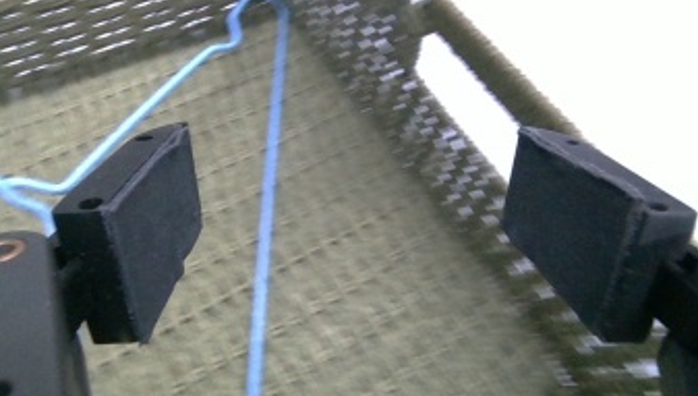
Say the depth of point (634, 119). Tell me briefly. Close to 13.7 inches.
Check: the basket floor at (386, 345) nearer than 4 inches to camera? no
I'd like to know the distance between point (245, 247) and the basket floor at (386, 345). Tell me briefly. Straight line: 3.5 inches.
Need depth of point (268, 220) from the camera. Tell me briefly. About 9.7 inches from the camera.
